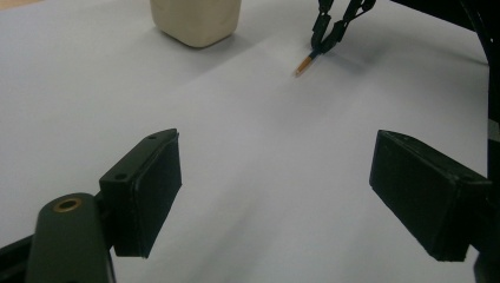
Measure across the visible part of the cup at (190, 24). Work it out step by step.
Actual size ≈ 9.5 cm
Edge pixels: (155, 24), (237, 24)
Size in pixels = 237 - 155 = 82 px
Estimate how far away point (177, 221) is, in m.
0.163
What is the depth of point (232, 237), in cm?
16.2
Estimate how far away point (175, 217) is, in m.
0.164
